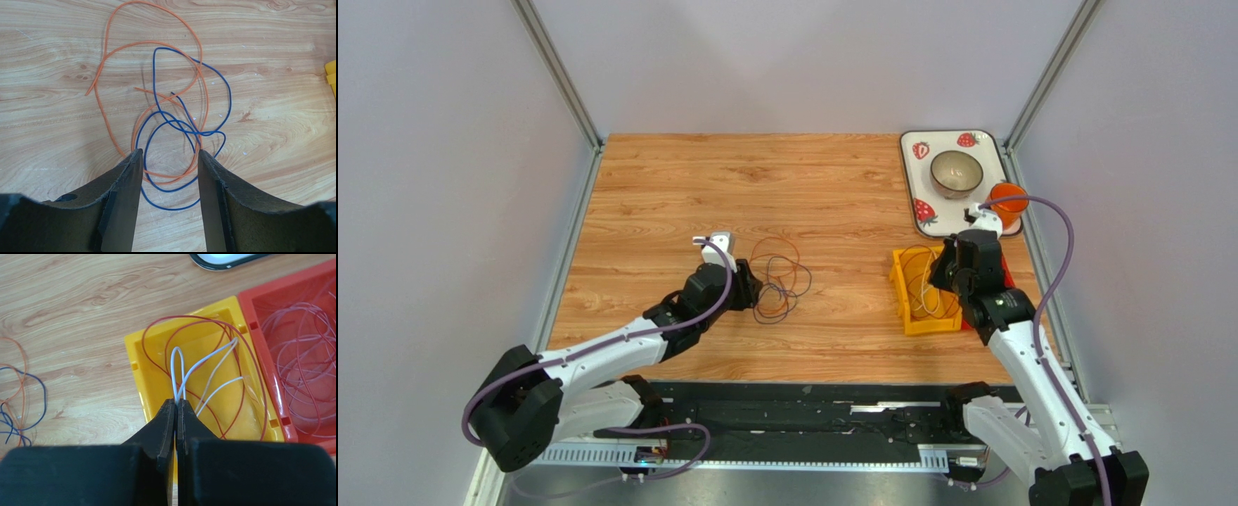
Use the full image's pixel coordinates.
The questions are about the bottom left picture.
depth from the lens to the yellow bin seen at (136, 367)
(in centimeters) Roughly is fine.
From the viewpoint of this photo, the yellow bin seen at (136, 367) is 23 cm away.
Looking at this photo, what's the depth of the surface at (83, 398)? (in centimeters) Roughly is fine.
The depth of the surface at (83, 398) is 34 cm.
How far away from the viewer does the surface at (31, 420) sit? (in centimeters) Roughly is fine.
Measured from the camera, the surface at (31, 420) is 36 cm away.
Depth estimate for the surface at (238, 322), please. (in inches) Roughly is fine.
The estimated depth of the surface at (238, 322) from the camera is 8 in.
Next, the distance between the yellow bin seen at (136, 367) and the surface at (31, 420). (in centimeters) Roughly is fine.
As the crow flies, the yellow bin seen at (136, 367) to the surface at (31, 420) is 24 cm.
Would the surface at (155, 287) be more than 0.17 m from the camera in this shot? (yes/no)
yes
